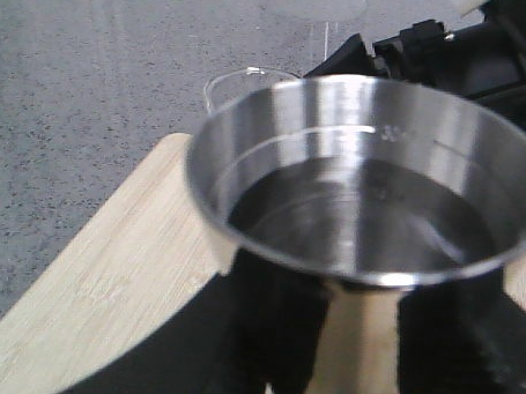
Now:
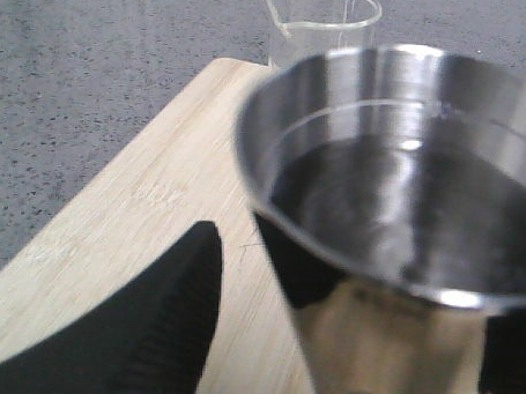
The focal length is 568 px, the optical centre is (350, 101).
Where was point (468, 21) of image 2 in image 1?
hidden
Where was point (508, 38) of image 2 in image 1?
hidden
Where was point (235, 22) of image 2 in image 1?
[194, 87]
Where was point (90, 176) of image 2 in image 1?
[41, 268]
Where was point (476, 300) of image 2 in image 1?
moved
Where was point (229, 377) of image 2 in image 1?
out of view
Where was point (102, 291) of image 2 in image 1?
out of view
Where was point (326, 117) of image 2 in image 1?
moved
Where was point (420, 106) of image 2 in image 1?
moved
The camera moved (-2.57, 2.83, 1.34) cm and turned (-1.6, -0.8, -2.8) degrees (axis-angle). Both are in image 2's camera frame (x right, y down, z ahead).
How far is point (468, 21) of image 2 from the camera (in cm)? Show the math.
Match in image 1: hidden, so can't triangulate
Depth ≈ 45.8 cm
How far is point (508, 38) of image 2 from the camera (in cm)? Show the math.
Match in image 1: hidden, so can't triangulate
Depth ≈ 43.7 cm
